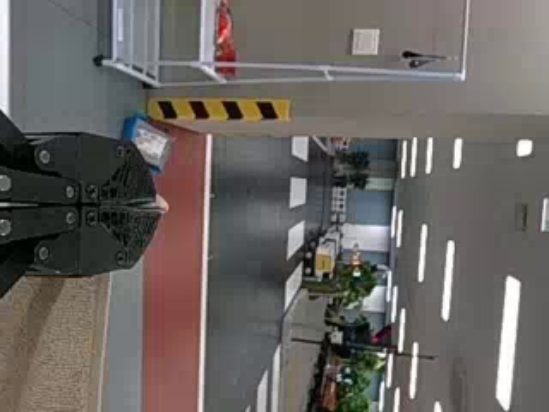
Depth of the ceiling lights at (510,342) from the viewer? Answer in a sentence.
In camera coordinates, the ceiling lights at (510,342) have a depth of 3.45 meters.
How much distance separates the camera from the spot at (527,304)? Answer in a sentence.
The photo places the spot at (527,304) at a depth of 3.21 meters.
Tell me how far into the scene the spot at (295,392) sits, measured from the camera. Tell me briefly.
The spot at (295,392) is at a depth of 7.98 meters.
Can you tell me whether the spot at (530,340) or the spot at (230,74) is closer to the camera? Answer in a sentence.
In this photo, of the spot at (530,340) and the spot at (230,74), the one closer to the camera is the spot at (230,74).
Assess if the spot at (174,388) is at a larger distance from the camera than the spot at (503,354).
no
